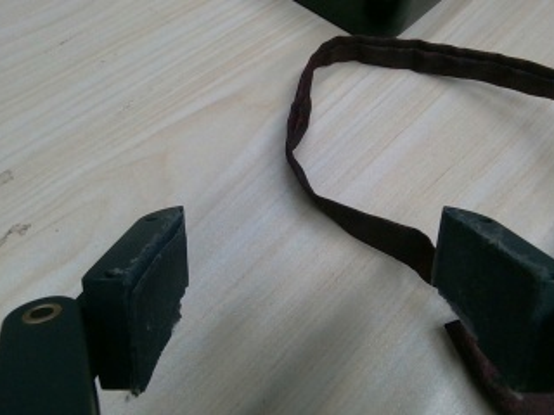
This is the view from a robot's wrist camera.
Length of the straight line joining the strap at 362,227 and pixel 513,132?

3.5 inches

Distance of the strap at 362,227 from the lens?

5.5 inches

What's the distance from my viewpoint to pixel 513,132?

6.6 inches

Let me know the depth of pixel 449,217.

3.6 inches

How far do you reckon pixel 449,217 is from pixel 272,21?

6.0 inches

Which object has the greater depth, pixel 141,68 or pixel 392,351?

Pixel 141,68

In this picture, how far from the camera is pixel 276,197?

5.8 inches

